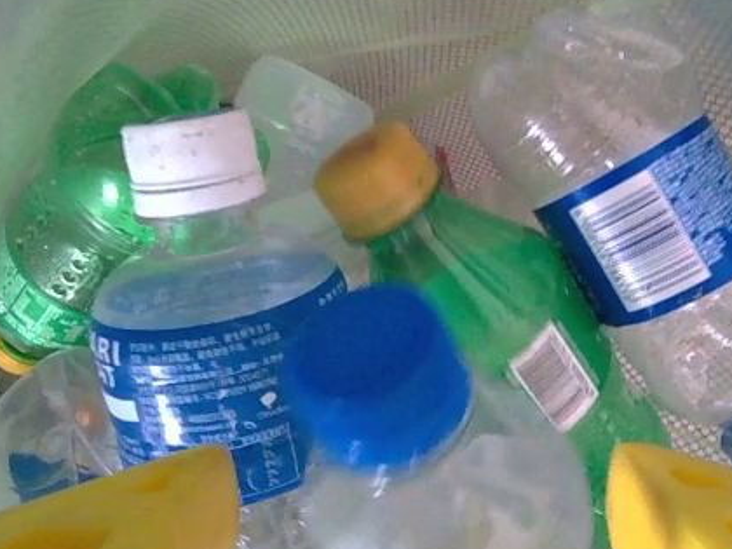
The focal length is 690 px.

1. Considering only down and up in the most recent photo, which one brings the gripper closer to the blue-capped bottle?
up
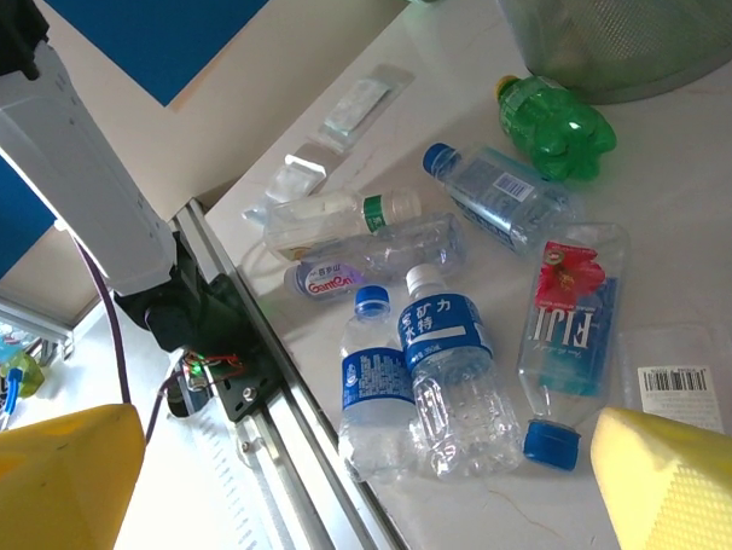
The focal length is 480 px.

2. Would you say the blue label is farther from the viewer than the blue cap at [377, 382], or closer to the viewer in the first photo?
farther
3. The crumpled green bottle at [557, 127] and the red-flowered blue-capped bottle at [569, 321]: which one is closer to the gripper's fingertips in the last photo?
red-flowered blue-capped bottle
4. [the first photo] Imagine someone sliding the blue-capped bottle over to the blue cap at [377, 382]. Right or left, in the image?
left
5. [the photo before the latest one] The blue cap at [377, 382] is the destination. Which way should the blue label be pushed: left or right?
left
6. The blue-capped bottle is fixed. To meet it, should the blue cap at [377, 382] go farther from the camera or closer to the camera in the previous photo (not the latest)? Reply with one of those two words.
farther
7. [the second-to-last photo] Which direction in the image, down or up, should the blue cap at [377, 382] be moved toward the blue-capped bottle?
up
